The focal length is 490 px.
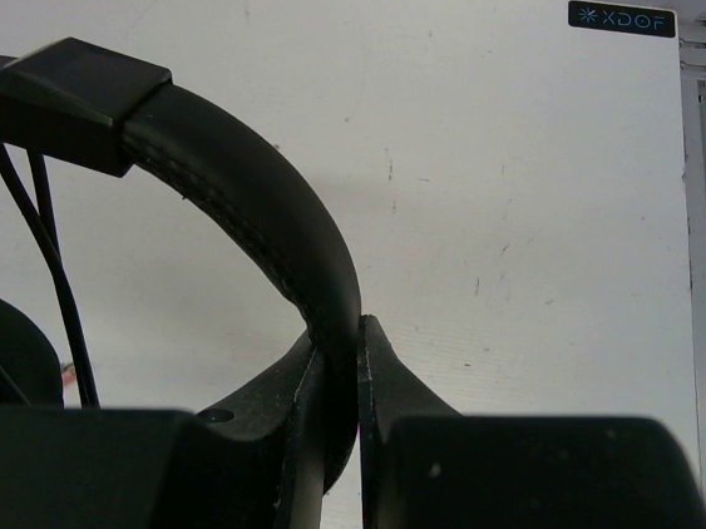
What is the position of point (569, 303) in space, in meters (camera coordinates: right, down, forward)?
(0.189, 0.034, 0.420)

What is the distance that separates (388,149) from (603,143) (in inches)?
8.17

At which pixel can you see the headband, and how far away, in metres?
(261, 197), 0.091 metres

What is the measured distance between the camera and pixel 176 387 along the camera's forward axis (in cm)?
41.3

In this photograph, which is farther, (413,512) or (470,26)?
(470,26)

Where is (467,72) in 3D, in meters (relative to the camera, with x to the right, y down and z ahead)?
(0.115, -0.193, 0.491)

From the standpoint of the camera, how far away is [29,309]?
437mm

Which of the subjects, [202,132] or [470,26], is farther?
[470,26]

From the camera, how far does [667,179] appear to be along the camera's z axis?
1.477 ft

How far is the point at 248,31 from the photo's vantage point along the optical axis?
51.4 centimetres

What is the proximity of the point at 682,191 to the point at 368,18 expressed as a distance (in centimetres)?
35.4

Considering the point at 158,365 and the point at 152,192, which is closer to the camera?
the point at 158,365

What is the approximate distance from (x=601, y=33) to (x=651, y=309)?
29.0cm

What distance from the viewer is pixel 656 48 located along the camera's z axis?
1.614 feet

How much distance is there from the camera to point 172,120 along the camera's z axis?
0.286ft

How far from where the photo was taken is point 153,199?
463 mm

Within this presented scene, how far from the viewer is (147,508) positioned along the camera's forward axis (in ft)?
0.104

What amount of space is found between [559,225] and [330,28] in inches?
12.03
